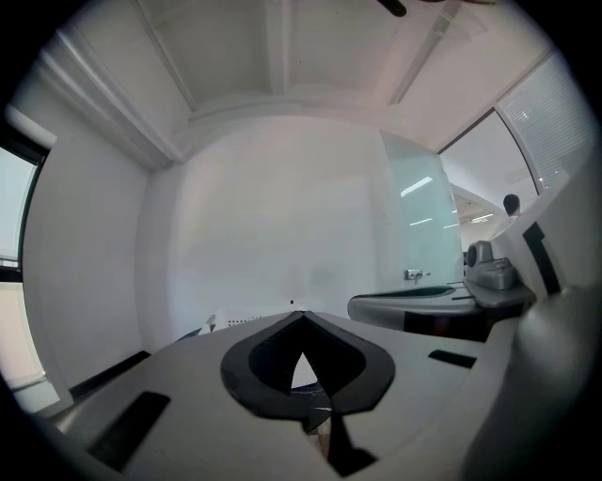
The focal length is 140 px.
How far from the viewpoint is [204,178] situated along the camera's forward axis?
101.0cm

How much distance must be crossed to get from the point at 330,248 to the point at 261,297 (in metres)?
0.592

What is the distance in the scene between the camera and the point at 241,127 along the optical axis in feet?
3.583

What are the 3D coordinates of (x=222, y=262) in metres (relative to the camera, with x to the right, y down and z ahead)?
(-0.563, 0.154, 0.936)

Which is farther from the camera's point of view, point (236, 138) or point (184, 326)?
point (236, 138)

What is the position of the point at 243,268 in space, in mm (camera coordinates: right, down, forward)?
(-403, 189, 939)

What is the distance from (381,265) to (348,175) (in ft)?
2.492

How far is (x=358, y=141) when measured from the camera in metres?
1.112

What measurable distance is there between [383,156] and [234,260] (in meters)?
1.550

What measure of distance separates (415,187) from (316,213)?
37.72 inches

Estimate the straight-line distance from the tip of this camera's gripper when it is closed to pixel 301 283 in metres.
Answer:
0.676

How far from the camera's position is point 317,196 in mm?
1027

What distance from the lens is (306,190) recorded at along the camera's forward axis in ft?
3.376

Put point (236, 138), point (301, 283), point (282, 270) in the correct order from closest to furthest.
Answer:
point (301, 283)
point (282, 270)
point (236, 138)

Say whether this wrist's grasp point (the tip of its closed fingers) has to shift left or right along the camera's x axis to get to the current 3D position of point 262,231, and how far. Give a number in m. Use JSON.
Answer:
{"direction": "left", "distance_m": 0.277}

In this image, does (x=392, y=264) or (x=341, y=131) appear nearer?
(x=392, y=264)

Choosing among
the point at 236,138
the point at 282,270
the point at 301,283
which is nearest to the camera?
the point at 301,283

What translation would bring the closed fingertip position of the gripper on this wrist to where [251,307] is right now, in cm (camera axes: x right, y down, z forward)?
(-20.8, 21.7, 41.8)

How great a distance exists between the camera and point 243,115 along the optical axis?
1119 millimetres

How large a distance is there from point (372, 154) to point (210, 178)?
1.440 m

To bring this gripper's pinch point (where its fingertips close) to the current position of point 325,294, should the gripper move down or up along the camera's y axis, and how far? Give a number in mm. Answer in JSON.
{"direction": "down", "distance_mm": 318}

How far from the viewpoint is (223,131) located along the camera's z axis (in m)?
1.081

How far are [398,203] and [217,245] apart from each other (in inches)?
57.83

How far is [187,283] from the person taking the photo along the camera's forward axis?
0.901 m

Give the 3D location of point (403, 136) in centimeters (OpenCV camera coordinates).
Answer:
(110.9, -114.2, 113.9)

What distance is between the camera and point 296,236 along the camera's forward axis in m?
0.985

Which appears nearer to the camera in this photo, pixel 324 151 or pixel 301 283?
pixel 301 283
